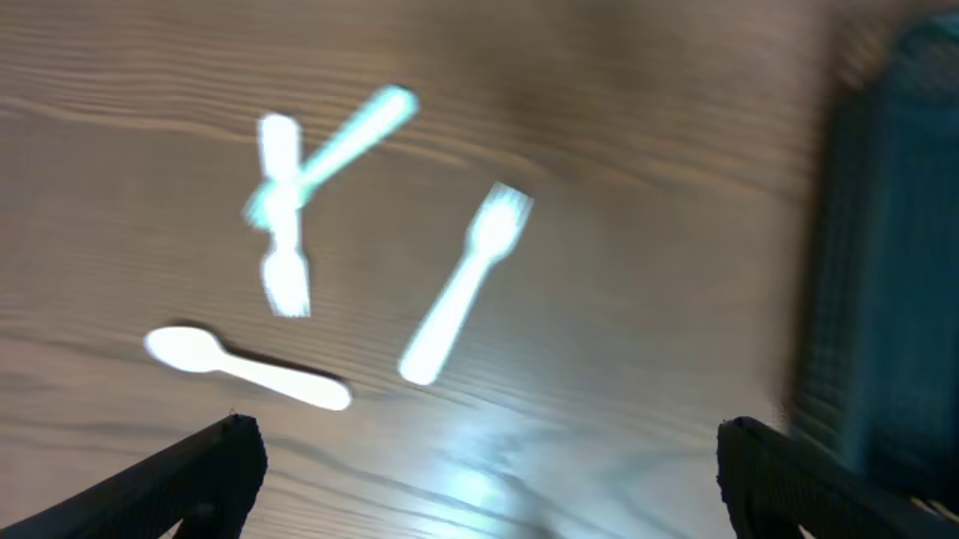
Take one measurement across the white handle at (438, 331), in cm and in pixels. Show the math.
Actual size: about 10.7 cm
Edges: (411, 380), (480, 257)
Apparent size = sqrt((480 - 411)^2 + (380 - 257)^2) = 141 px
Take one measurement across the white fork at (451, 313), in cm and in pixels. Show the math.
Actual size: about 16.3 cm
Edges: (416, 382), (515, 191)
Apparent size = sqrt((515 - 416)^2 + (382 - 191)^2) = 215 px
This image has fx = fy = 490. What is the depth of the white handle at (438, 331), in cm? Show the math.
Depth = focal length * actual size / apparent size = 490 * 10.7 / 141 = 37.2 cm
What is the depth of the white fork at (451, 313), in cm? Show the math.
Depth = focal length * actual size / apparent size = 490 * 16.3 / 215 = 37.1 cm
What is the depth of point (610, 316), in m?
0.36
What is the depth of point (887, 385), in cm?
32.9
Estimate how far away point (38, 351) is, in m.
0.41
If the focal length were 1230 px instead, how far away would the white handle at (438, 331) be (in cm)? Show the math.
Depth = focal length * actual size / apparent size = 1230 * 10.7 / 141 = 93.3 cm
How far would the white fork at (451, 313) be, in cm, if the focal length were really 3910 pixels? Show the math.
Depth = focal length * actual size / apparent size = 3910 * 16.3 / 215 = 296.4 cm
